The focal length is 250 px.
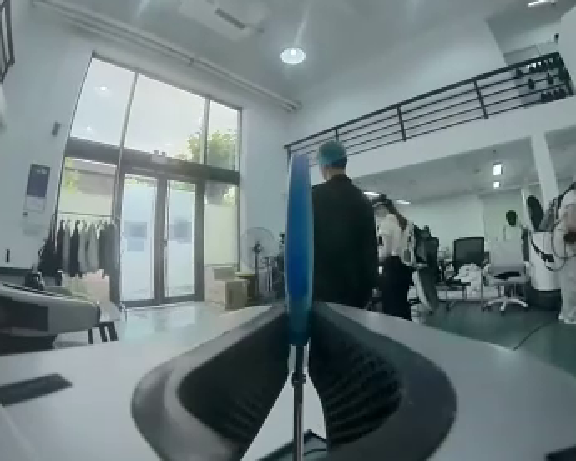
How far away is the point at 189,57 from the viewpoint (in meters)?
4.295

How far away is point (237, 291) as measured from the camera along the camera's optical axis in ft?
14.898

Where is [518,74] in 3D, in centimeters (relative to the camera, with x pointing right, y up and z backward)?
(398.3, 249.7, -277.5)

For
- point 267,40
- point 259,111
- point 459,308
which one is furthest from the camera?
point 259,111

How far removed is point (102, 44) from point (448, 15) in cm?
698.7

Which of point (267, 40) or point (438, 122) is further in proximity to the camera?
point (267, 40)

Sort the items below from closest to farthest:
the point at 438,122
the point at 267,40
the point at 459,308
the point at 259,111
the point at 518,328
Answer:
the point at 518,328, the point at 459,308, the point at 438,122, the point at 267,40, the point at 259,111

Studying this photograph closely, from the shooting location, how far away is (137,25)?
141.09 inches

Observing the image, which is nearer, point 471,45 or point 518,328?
point 518,328

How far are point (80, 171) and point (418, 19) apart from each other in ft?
23.476

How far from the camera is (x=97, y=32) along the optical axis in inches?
121.50

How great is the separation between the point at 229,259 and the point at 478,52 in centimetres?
656.9

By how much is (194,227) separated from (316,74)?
16.194 feet

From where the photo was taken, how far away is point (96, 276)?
3567 mm

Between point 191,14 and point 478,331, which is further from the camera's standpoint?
point 191,14

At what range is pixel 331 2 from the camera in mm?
3619

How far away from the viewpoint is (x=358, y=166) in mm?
4955

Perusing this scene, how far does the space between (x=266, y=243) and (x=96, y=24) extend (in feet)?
17.245

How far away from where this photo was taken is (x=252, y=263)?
5.174 meters

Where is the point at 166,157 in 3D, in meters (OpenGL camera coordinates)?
(-2.407, 1.347, -4.540)

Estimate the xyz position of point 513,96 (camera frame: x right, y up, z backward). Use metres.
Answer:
(3.831, 2.103, -2.911)

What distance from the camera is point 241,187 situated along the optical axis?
5648mm

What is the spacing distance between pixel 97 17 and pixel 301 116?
5.098m
